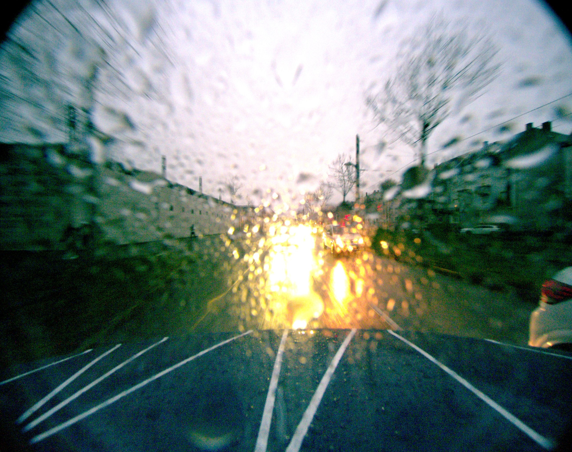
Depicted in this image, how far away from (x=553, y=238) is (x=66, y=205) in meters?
41.5

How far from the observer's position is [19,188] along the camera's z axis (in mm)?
11533

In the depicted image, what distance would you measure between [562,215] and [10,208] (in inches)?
2504

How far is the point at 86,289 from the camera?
4.91 m

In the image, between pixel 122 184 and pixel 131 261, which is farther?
pixel 122 184

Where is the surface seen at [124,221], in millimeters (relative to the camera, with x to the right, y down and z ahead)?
(-12302, -522, 15157)

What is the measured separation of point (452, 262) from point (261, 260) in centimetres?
788

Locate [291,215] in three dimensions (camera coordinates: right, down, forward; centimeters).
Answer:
(31, -91, 1384)

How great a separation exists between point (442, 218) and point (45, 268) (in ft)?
198

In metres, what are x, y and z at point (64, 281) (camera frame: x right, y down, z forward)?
(-6.16, 1.47, 5.58)

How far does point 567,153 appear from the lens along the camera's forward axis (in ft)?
88.9

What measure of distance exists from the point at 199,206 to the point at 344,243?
23307 millimetres

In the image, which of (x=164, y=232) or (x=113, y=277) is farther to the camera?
(x=164, y=232)

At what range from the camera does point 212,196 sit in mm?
34227

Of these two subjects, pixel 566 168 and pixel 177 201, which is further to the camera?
pixel 566 168

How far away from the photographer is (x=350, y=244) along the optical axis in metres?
10.8

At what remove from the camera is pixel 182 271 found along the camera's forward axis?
7.16 metres

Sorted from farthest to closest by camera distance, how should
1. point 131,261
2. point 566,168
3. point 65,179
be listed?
point 566,168
point 65,179
point 131,261

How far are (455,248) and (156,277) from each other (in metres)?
15.3

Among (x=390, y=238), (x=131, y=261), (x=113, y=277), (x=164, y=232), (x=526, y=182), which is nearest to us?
(x=113, y=277)

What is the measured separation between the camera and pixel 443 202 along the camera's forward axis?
4860 centimetres

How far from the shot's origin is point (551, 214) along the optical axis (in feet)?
107

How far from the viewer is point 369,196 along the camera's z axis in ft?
151
